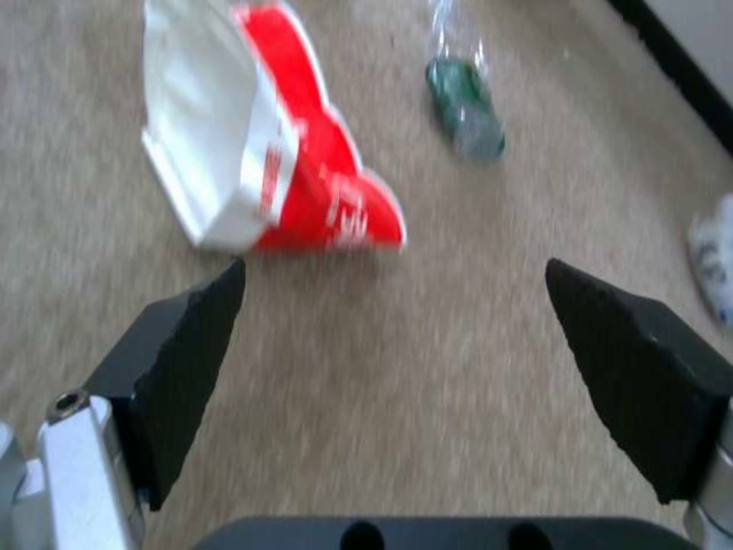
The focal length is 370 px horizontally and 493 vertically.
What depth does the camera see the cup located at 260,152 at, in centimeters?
15.8 cm
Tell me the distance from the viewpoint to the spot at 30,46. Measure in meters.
0.189 m
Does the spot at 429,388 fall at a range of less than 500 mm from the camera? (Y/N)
Y
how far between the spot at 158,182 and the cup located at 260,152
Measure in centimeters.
7.1 cm
